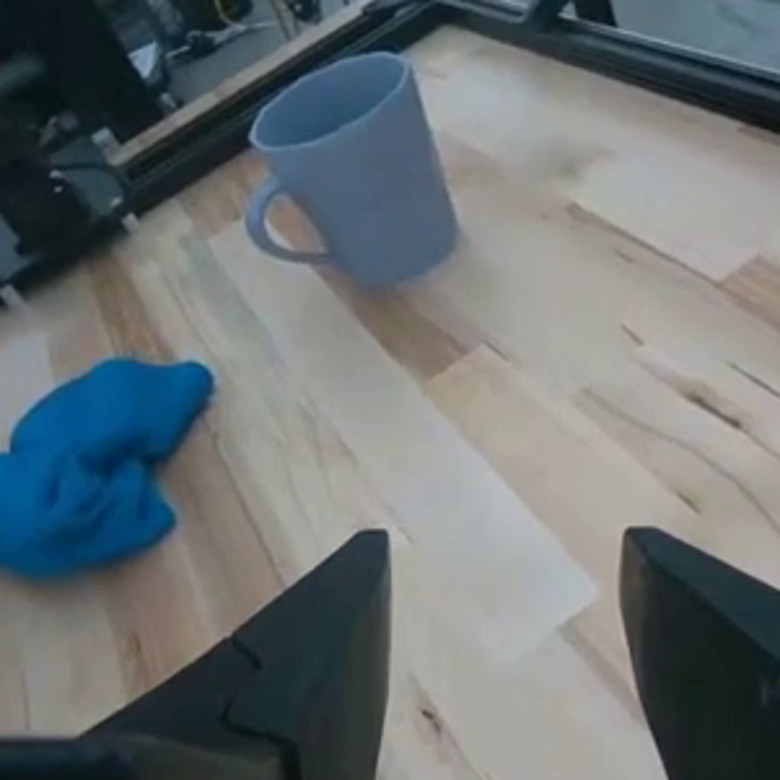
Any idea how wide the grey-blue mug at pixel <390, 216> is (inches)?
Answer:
Somewhere near 4.0 inches.
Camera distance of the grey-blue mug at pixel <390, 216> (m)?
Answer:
It's 0.435 metres away.
